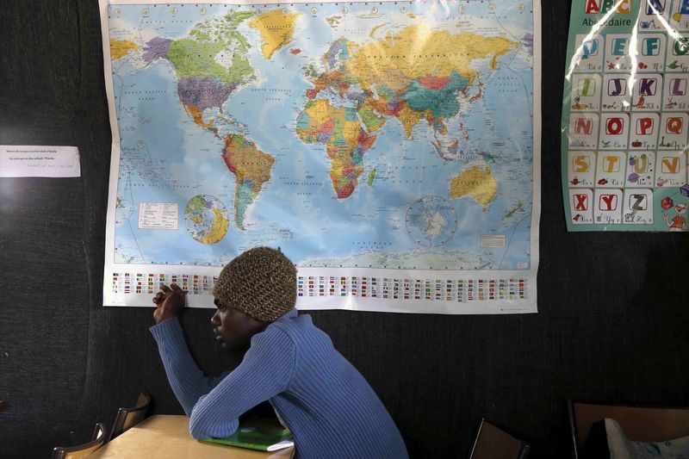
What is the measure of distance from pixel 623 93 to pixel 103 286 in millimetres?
2086

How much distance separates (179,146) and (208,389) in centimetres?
92

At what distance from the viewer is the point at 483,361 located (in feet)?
6.89

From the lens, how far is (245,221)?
7.00 ft

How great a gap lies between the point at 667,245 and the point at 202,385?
178cm

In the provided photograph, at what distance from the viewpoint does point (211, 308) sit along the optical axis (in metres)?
2.16

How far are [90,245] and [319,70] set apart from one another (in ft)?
3.73

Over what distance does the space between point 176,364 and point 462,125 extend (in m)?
1.36

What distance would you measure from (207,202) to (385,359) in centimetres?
91

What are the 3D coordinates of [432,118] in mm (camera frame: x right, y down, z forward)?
(326, -410, 2064)

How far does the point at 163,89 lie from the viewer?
214 cm

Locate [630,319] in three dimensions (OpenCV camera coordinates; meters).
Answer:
(1.05, 0.33, 2.06)

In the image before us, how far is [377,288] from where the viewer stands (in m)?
2.10

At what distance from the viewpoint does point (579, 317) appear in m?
2.07

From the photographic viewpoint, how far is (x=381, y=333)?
83.5 inches

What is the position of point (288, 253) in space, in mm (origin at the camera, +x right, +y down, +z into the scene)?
(-214, 92, 2125)

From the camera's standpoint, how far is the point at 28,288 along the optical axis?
7.38 ft

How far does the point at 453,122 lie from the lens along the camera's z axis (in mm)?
2061
